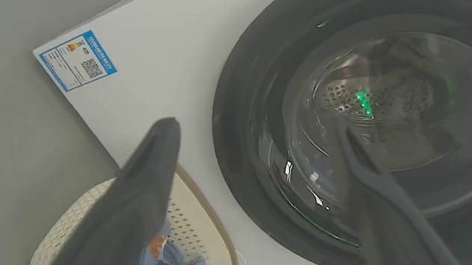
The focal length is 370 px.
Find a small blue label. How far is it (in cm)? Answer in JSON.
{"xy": [78, 63], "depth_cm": 53.7}
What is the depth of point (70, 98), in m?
0.573
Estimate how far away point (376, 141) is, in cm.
54.0
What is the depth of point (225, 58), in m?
0.491
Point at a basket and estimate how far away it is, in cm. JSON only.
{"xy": [198, 233], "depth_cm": 64.3}
